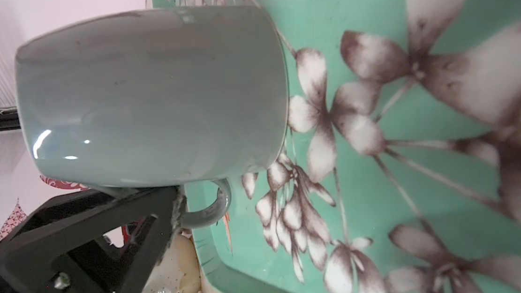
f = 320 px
The gray mug: how long? About 10.8 centimetres
From the camera, how far is the gray mug? About 12.5 centimetres
